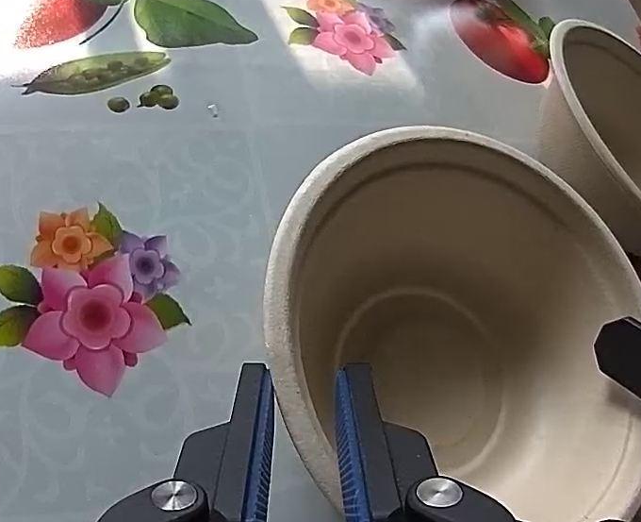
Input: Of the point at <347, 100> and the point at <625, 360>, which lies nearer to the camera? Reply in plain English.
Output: Out of the point at <347, 100> and the point at <625, 360>, closest to the camera is the point at <625, 360>.
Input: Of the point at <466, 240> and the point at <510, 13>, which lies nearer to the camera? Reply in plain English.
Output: Out of the point at <466, 240> and the point at <510, 13>, closest to the camera is the point at <466, 240>.
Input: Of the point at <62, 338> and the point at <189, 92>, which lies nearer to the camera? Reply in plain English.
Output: Out of the point at <62, 338> and the point at <189, 92>, closest to the camera is the point at <62, 338>.
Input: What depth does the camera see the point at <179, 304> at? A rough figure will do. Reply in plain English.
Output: The distance between the lens and the point at <179, 304> is 17 centimeters.
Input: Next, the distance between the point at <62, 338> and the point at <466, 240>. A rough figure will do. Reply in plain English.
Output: The 3D distance between the point at <62, 338> and the point at <466, 240> comes to 13 centimeters.
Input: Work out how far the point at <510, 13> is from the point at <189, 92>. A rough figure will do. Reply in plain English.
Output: The real-world distance between the point at <510, 13> and the point at <189, 92> is approximately 22 centimeters.
